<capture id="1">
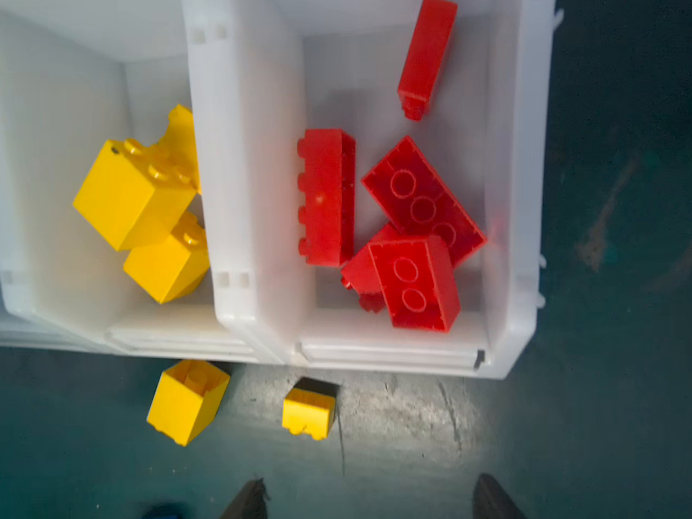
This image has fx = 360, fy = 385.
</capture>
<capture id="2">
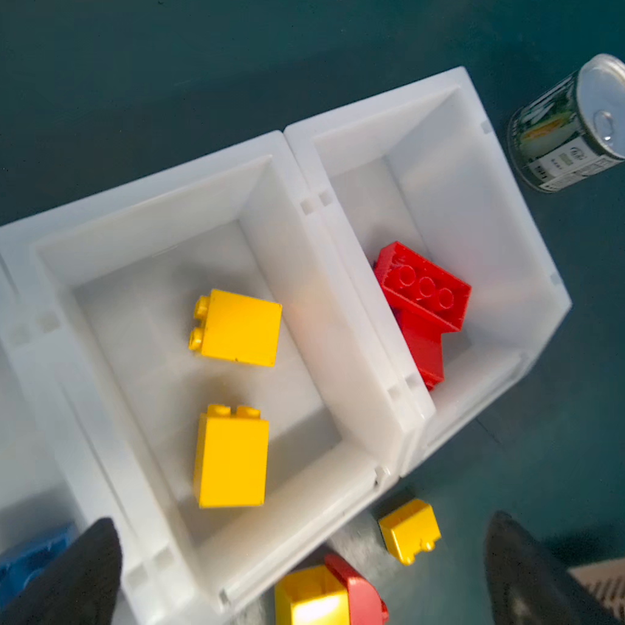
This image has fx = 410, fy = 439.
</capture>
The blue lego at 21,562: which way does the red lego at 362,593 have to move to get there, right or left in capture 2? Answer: Left
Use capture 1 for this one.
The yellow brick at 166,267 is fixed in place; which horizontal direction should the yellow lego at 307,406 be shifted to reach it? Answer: Left
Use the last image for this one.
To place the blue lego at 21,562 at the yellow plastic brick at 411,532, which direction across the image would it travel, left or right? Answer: Right
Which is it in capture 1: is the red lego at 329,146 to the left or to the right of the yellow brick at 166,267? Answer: Right
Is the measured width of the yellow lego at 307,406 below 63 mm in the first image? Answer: Yep
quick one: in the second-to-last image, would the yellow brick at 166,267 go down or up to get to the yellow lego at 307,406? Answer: Down
